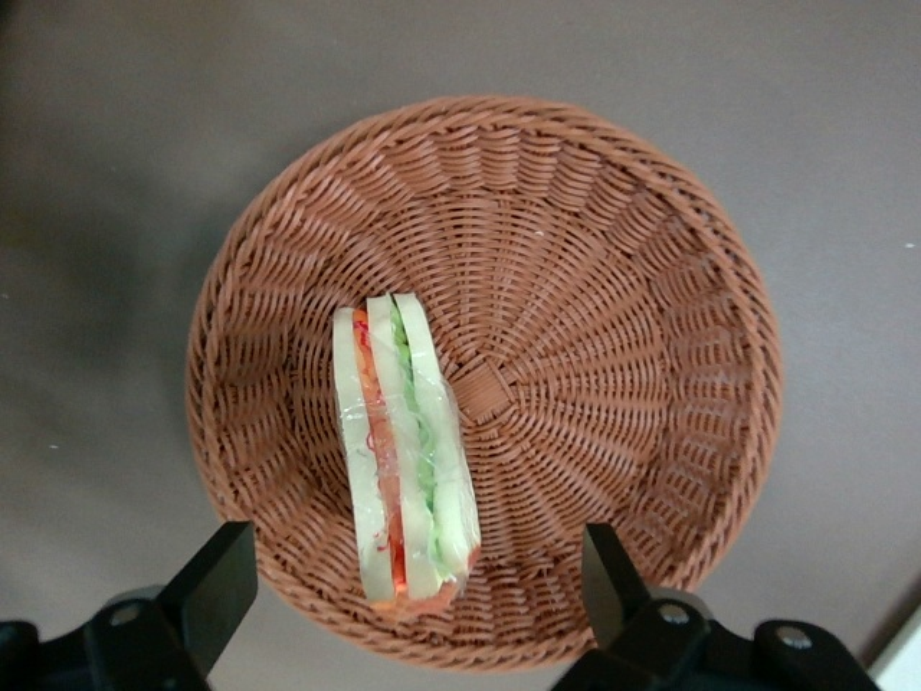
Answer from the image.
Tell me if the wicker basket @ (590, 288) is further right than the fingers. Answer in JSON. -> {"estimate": true}
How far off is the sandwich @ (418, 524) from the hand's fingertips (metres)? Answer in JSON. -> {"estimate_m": 0.066}
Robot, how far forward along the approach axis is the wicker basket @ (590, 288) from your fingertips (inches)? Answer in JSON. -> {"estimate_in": 6.0}
